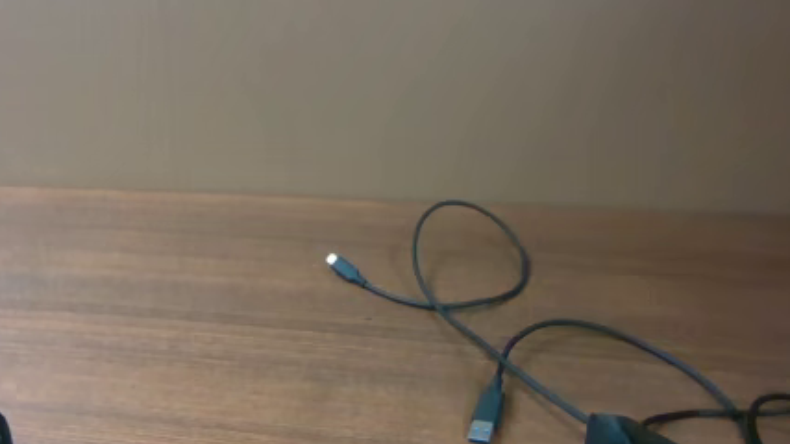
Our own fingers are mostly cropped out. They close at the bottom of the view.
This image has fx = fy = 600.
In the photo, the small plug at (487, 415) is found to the right of the gripper.
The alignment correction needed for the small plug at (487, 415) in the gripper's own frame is 10 centimetres to the right and 17 centimetres down.
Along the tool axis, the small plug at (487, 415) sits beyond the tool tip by 19 centimetres.
